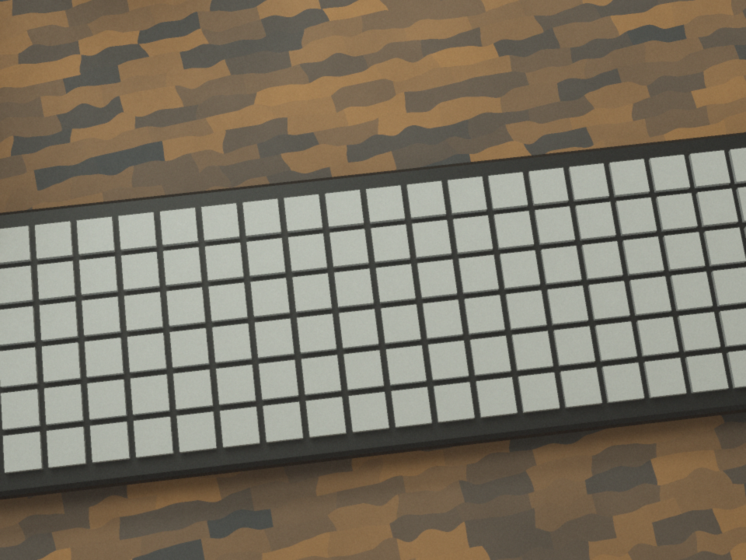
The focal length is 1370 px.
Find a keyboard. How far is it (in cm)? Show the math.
Position in the image: (371, 314)
Opposite edges: (357, 174), (387, 454)
Size in pixels = sqrt((387 - 357)**2 + (454 - 174)**2) = 282 px
Real size ~ 13.0 cm
Distance from the camera = focal length * real size / size in pixels = 1370 * 13.0 / 282 = 63.2 cm
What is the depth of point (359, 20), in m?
0.670
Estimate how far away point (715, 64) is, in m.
0.667
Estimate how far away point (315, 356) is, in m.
0.611
